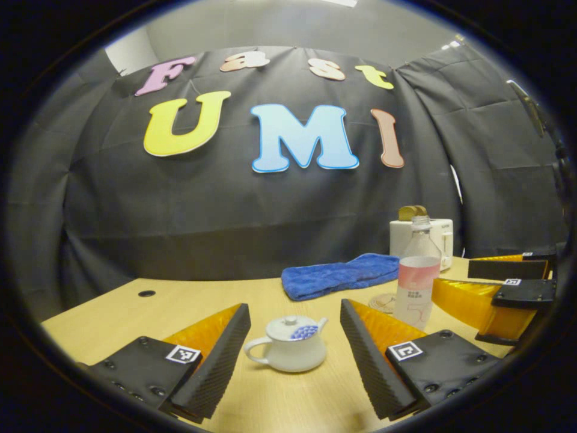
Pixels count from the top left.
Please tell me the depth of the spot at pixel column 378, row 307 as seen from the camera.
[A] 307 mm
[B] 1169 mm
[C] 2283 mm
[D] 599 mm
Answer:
[A] 307 mm
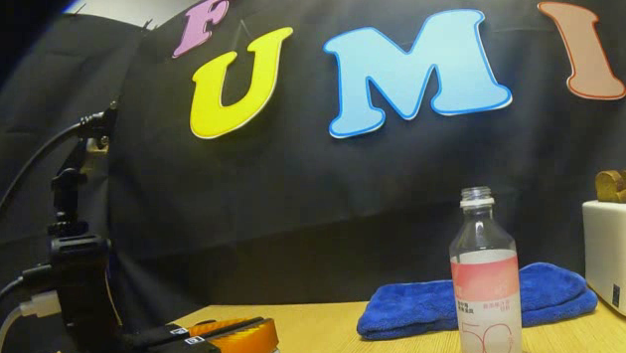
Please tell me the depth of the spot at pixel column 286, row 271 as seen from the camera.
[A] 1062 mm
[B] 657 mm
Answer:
[B] 657 mm
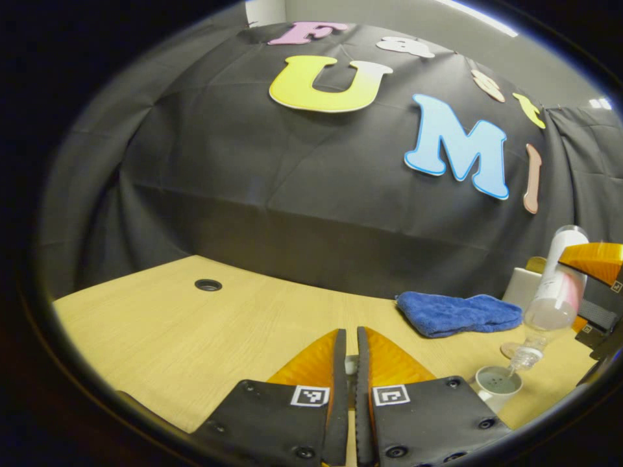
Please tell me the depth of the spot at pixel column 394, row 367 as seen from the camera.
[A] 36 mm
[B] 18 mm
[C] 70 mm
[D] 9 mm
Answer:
[C] 70 mm
